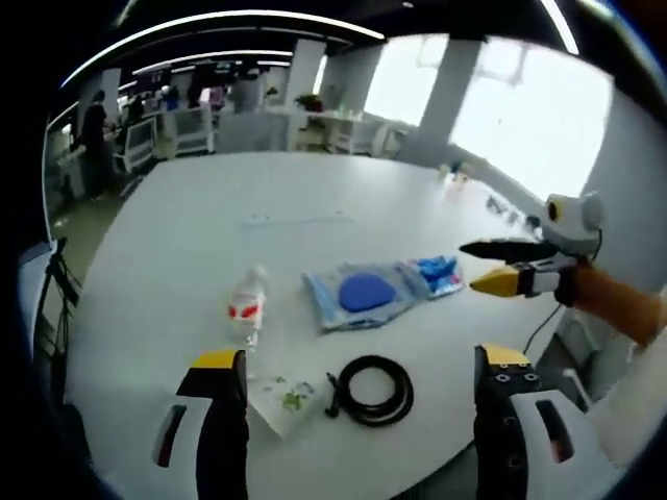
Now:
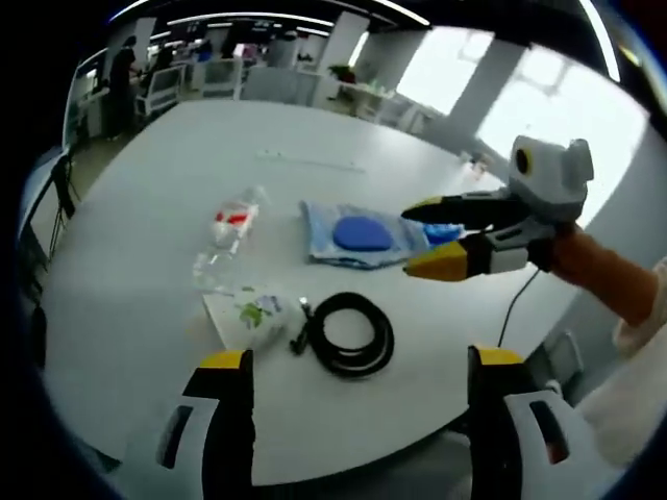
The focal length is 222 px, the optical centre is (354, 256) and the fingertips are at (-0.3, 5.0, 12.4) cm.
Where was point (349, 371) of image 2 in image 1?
[378, 422]
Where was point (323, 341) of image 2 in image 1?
[351, 402]
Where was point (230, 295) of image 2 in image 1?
[268, 389]
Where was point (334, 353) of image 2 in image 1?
[362, 410]
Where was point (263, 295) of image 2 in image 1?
[296, 383]
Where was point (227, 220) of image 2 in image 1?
[241, 314]
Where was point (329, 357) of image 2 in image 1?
[359, 414]
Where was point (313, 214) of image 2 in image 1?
[317, 285]
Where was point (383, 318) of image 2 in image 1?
[400, 370]
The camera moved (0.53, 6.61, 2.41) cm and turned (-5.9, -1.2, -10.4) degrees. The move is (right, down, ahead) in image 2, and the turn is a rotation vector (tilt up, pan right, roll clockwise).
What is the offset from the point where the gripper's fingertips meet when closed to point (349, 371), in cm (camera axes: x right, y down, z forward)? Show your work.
Match in image 1: (378, 422)
Lens distortion: too large to triangulate
Depth ≈ 22.4 cm
Right of the camera ≈ -0.5 cm
Down from the camera ≈ 12.8 cm
Offset = (right, down, depth) - fingertips = (-0.5, 12.8, 22.4) - (-0.3, 5.0, 12.4) = (-0.2, 7.8, 10.0) cm
Is that point where the fingertips would close? no
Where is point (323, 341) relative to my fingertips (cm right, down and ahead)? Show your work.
Match in image 1: (351, 402)
Lens distortion: too large to triangulate
Depth ≈ 23.4 cm
Right of the camera ≈ -3.4 cm
Down from the camera ≈ 9.4 cm
Offset = (right, down, depth) - fingertips = (-3.4, 9.4, 23.4) - (-0.3, 5.0, 12.4) = (-3.1, 4.4, 11.0) cm
Is that point where the fingertips would close? no
